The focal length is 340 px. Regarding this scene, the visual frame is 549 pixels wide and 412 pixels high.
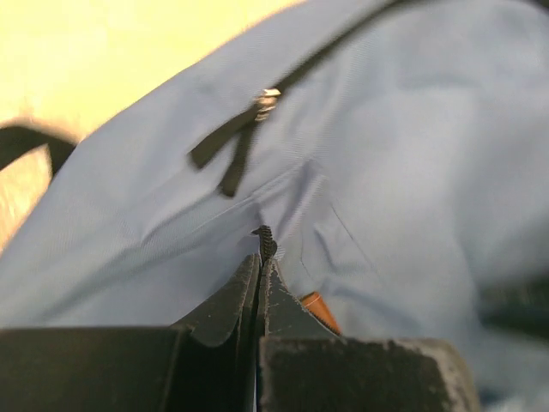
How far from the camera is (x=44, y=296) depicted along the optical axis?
0.188 meters

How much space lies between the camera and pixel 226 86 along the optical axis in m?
0.220

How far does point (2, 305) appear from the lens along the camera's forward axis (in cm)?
18.2

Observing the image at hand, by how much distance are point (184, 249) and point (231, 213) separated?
0.036m

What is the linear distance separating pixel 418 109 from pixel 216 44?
0.482 ft

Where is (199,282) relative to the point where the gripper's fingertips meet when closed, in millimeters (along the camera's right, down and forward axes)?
(-42, 21, 59)

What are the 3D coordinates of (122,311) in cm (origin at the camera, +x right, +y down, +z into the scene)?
(-9.4, 6.1, 19.8)

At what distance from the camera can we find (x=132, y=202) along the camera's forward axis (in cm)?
20.0

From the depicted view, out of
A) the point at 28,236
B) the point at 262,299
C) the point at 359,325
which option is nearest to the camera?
the point at 262,299

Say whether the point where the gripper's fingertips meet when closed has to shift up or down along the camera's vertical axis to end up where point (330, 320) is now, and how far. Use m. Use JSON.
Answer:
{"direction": "down", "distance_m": 0.046}

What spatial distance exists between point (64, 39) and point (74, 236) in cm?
12.3

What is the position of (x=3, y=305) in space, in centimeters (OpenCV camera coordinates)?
(-15.2, 5.3, 18.2)

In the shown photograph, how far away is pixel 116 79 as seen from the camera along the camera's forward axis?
21.1 cm

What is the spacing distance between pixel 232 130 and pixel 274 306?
0.499 feet

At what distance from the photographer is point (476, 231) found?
24.1cm

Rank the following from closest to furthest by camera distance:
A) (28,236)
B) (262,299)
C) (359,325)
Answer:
(262,299), (28,236), (359,325)

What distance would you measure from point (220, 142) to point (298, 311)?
0.152 meters

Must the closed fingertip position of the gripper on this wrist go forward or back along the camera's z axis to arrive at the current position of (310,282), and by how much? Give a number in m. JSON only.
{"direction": "forward", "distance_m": 0.070}

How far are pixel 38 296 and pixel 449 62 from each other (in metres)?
0.309

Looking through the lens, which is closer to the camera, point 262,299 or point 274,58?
point 262,299

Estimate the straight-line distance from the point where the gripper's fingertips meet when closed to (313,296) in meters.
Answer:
0.076

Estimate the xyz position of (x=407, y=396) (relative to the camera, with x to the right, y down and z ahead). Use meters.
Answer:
(0.012, 0.017, 0.031)

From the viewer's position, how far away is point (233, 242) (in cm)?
21.6

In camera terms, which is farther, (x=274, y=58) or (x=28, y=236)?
(x=274, y=58)

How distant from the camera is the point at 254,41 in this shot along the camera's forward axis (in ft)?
0.731

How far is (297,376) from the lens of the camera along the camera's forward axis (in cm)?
3.1

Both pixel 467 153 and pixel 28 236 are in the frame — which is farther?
pixel 467 153
